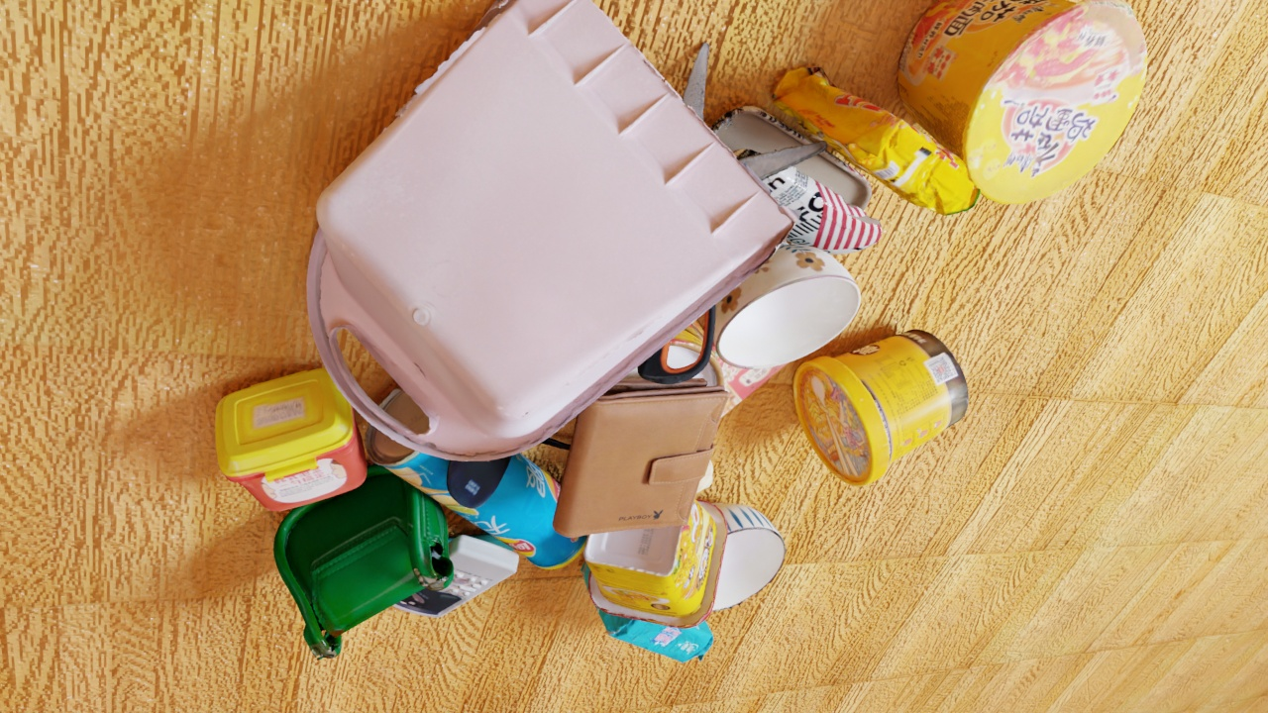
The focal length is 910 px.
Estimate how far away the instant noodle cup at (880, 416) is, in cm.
80.7
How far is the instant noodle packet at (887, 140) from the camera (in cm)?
61.8
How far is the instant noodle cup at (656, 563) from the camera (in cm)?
77.7
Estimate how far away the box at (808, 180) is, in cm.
67.1
